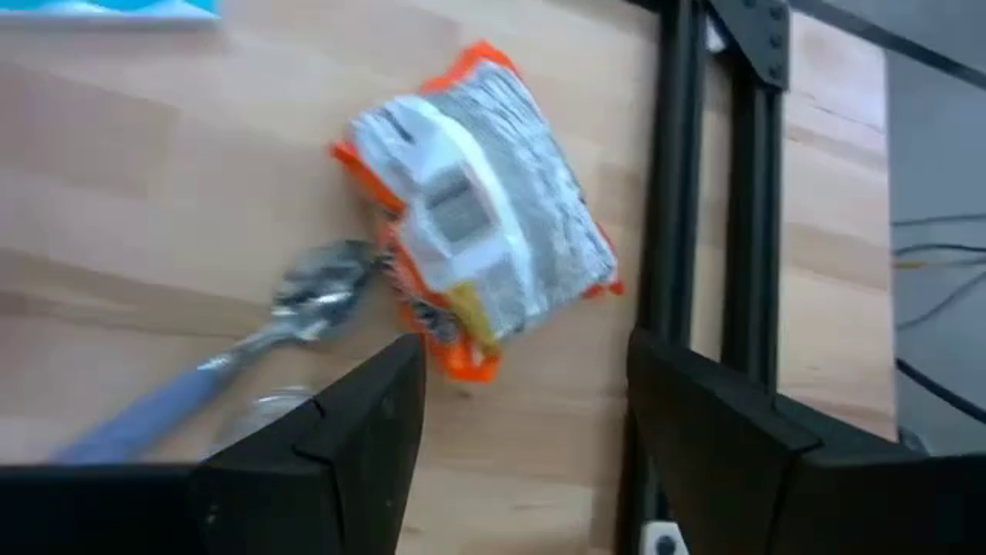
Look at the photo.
- Which do the jaws come closer to, the spoon at (308, 301) or the black frame rail at (754, 185)? Tell me briefly.
- Nearer: the spoon
- relative position of the orange-and-white snack packet at (478, 216) wrt fingertips in gripper coords
Reply in plain English.
- 0.6 inches left, 0.2 inches up and 4.1 inches forward in the hand's frame.
